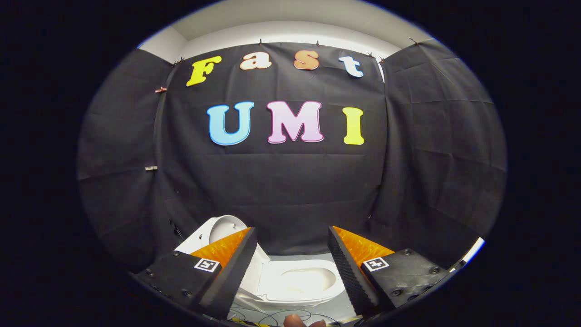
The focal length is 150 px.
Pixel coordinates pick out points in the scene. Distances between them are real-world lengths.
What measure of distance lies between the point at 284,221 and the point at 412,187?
0.95 meters

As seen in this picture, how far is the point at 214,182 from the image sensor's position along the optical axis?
876 mm

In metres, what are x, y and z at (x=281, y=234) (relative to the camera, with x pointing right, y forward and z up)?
(-0.095, 1.006, -0.554)

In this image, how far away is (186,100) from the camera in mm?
775

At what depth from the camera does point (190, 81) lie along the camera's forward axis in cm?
75.1

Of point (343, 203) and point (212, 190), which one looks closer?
point (212, 190)

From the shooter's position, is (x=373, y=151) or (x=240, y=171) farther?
(x=373, y=151)

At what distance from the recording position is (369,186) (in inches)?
41.34

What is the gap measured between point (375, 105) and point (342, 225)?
1140 mm

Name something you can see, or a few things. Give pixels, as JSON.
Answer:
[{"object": "bowl", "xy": [305, 280]}, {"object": "small white toilet", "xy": [272, 284]}]

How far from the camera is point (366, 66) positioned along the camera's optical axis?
0.88 meters

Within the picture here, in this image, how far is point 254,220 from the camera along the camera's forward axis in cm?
95.7

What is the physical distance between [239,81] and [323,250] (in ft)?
5.44

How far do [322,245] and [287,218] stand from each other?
0.45 metres

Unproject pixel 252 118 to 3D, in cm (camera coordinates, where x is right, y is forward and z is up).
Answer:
(-26.8, 86.4, 37.1)

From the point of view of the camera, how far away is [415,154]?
767mm

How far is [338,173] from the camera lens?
0.98m

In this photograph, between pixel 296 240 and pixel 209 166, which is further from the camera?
pixel 296 240
